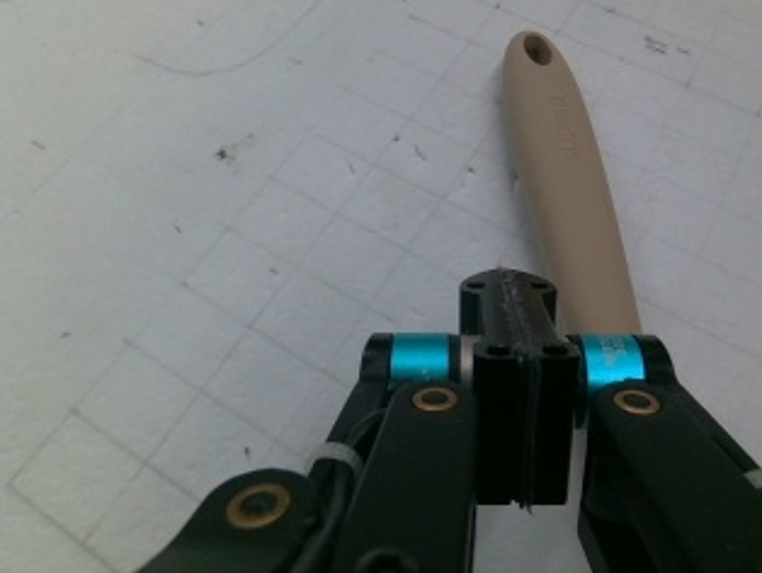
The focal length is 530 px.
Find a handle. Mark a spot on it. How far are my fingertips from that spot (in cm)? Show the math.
Where the fingertips would meet: at (496, 326), depth ≈ 11.4 cm
Handle: at (556, 159), depth ≈ 14.4 cm
Ahead = object depth - fingertip depth = 14.4 - 11.4 = 3.0 cm
Right of the fingertips ≈ 1.9 cm
Down from the fingertips ≈ -4.4 cm
Distance = sqrt(ahead^2 + right^2 + down^2) = sqrt(3.0^2 + 1.9^2 + (-4.4)^2) = 5.7 cm
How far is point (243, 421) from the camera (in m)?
0.128
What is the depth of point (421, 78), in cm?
17.3
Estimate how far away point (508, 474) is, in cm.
7.8
